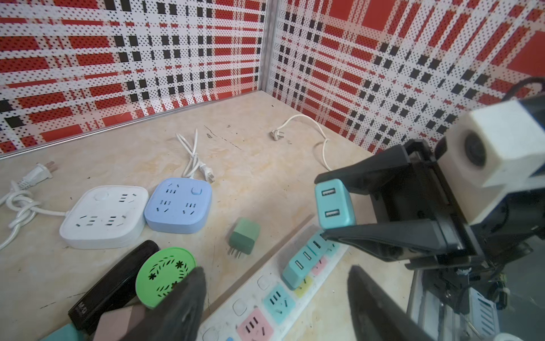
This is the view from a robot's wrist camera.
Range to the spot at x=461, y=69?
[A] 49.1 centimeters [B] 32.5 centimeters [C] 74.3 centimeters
A
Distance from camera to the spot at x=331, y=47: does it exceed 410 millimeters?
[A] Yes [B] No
A
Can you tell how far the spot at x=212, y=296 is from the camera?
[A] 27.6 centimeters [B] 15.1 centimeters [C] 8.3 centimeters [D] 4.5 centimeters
A
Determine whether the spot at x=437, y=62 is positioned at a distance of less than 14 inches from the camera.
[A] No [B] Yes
A
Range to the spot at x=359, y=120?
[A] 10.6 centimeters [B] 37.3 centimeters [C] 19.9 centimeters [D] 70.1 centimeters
D
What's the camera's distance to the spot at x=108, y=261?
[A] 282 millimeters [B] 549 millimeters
A
